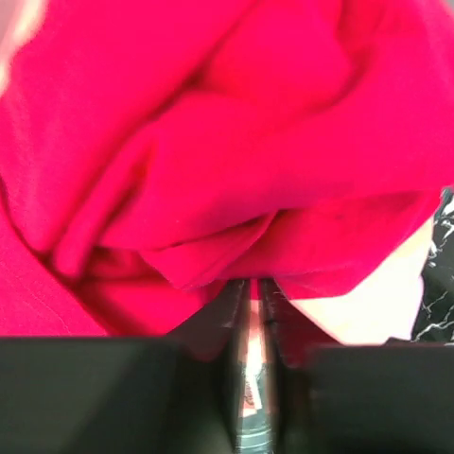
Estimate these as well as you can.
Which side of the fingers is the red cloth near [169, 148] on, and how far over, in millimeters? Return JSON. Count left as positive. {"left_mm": 24}
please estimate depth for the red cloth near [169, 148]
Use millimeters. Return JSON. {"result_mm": 106}
